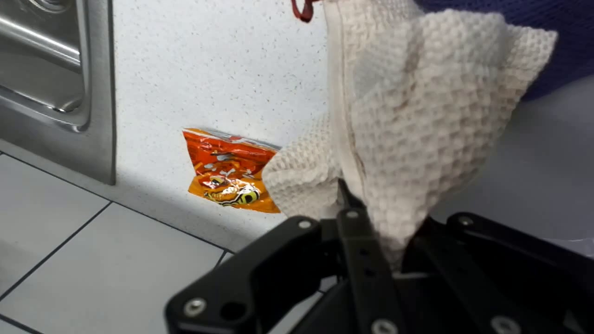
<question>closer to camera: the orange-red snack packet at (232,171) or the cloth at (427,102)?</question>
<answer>It looks like the cloth is nearer.</answer>
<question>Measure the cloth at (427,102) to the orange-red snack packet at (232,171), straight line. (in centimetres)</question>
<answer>~31.2 centimetres</answer>
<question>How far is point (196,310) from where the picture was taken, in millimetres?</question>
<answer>Around 82 millimetres.</answer>
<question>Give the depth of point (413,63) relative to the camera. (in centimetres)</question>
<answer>Maybe 11.4 centimetres.</answer>
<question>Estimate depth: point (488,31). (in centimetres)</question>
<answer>11.0 centimetres.</answer>
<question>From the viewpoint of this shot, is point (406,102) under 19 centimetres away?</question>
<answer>yep</answer>
